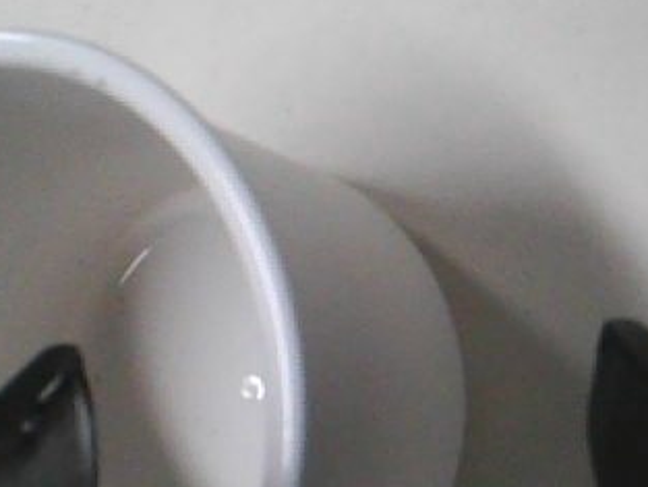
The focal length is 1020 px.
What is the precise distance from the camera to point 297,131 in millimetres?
209

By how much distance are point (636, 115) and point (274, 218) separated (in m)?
0.093

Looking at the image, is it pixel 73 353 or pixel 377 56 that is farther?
pixel 377 56

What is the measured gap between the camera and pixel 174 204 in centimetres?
21.4

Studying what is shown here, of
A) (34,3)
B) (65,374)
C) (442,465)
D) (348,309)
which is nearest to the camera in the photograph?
(65,374)

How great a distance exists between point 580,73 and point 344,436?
0.312 feet

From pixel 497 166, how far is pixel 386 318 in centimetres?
5.5

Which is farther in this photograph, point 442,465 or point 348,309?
point 442,465

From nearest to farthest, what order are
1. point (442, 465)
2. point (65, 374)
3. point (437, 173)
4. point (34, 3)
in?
point (65, 374) < point (442, 465) < point (437, 173) < point (34, 3)

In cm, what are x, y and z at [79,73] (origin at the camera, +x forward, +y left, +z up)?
(12.4, 3.0, 2.1)

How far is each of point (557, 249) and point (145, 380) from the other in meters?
0.087

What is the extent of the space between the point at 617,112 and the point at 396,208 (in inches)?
1.78

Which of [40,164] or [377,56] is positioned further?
[377,56]

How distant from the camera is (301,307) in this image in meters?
0.113

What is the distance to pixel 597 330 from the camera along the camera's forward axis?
182 millimetres

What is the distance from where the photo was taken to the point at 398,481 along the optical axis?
0.150m

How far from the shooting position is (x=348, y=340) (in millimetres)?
128

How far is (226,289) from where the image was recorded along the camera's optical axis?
208mm

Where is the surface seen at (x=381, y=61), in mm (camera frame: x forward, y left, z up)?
(203, -12, 37)

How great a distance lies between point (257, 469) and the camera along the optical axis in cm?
20.2

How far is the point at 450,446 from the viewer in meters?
0.177

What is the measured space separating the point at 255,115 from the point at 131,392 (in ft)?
0.204

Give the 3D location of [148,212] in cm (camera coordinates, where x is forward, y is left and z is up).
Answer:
(21.2, 3.6, 0.6)
